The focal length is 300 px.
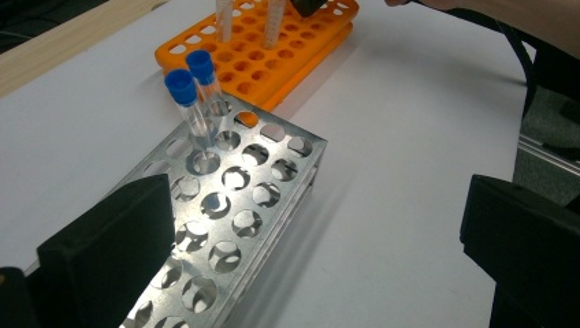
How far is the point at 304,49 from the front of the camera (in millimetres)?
322

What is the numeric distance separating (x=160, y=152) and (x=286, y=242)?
125mm

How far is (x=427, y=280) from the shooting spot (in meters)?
0.249

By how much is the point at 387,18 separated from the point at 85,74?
0.421 metres

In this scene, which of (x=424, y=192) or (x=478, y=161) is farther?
(x=478, y=161)

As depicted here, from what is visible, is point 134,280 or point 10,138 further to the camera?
point 10,138

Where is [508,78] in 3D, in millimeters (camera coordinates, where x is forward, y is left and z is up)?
(407, -302, 118)

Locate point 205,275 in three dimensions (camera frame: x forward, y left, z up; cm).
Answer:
(16.4, 4.7, -6.2)

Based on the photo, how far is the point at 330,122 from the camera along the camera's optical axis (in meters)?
0.333

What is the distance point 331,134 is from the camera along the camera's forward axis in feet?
1.062

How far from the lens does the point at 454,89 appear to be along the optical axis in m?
0.384

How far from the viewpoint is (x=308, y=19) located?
35.5cm

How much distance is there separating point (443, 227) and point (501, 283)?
22.5cm

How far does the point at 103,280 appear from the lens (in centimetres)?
6.0

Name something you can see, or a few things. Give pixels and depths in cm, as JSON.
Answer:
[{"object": "metal rack", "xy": [226, 205], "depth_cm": 18.8}]

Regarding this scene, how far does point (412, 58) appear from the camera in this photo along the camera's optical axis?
410 millimetres

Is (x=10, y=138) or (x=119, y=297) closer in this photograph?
(x=119, y=297)

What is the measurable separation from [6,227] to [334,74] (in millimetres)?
358
